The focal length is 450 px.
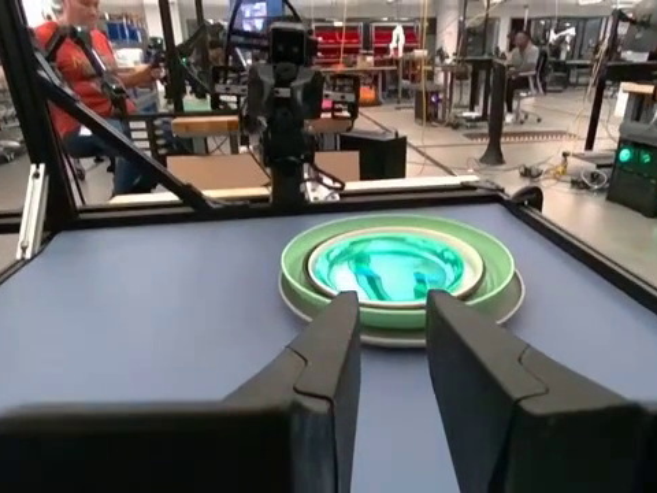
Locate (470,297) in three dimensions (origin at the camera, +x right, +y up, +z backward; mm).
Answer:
(134, -48, -414)

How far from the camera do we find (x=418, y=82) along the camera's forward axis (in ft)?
17.539

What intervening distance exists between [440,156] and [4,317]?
423.5cm

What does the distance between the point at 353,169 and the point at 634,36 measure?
10.351ft

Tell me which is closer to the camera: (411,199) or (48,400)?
(48,400)

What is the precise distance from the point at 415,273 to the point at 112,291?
0.344 metres

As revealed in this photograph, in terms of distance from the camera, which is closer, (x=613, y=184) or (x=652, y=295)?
(x=652, y=295)

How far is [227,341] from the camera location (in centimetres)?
41.6

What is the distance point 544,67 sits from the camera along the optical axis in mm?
5017

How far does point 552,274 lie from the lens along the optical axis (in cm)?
51.1

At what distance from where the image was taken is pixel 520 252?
569mm

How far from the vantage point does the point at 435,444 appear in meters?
0.293

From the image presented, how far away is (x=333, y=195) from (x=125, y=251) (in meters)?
0.336

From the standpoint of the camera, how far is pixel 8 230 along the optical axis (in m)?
0.708

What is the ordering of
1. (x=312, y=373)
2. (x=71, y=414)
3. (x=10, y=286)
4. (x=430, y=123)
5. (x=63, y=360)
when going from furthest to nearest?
(x=430, y=123)
(x=10, y=286)
(x=63, y=360)
(x=312, y=373)
(x=71, y=414)

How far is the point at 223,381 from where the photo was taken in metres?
0.363

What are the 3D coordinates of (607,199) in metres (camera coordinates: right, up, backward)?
(2.137, 0.362, -3.305)

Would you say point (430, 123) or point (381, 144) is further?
point (430, 123)

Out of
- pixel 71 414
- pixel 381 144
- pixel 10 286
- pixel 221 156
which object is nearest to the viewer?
pixel 71 414

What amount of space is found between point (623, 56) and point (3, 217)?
430.8 cm

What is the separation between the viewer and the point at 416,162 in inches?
164.18

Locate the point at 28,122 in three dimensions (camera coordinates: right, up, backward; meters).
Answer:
(-0.428, 0.177, -0.646)

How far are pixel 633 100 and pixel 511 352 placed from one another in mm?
4234
